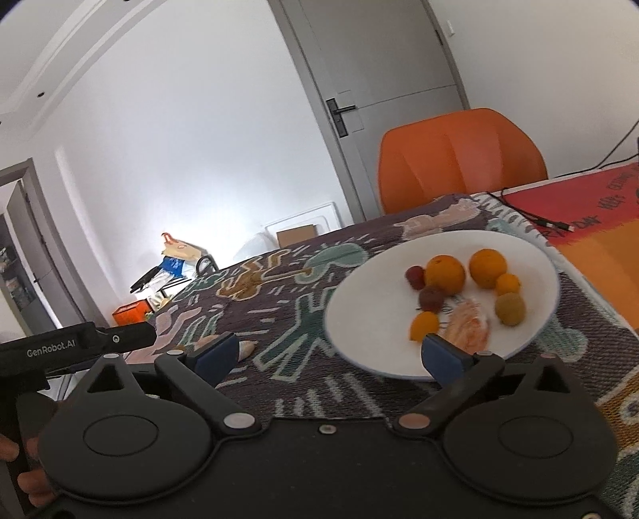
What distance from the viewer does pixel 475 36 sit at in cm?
95.3

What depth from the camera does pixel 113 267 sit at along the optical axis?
7.078ft

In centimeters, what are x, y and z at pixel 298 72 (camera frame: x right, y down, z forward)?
(-16.5, -109.2, 144.7)

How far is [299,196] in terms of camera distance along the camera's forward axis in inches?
69.88

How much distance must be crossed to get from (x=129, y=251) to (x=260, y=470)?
2.61 meters

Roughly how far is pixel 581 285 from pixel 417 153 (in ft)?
2.07

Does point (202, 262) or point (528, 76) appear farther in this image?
point (202, 262)

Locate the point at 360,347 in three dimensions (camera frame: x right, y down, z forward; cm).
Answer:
(2.6, 6.5, 22.5)

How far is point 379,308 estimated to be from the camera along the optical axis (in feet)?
0.93

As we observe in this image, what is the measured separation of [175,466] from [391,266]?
29.9 cm

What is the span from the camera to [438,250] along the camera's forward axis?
313 millimetres

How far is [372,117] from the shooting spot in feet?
5.05

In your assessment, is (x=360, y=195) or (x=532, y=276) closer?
(x=532, y=276)

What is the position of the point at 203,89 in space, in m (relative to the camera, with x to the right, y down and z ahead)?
(-0.781, -1.095, 1.522)

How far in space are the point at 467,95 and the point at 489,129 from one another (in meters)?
1.00

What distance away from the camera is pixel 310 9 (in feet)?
4.15

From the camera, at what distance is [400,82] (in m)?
1.43

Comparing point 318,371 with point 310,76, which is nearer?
point 318,371

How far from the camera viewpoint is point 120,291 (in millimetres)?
2262

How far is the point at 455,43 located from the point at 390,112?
0.59 m

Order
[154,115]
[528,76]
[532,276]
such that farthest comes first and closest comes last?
[154,115]
[528,76]
[532,276]

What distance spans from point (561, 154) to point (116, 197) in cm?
275.0

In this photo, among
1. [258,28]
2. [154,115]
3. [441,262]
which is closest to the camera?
[441,262]
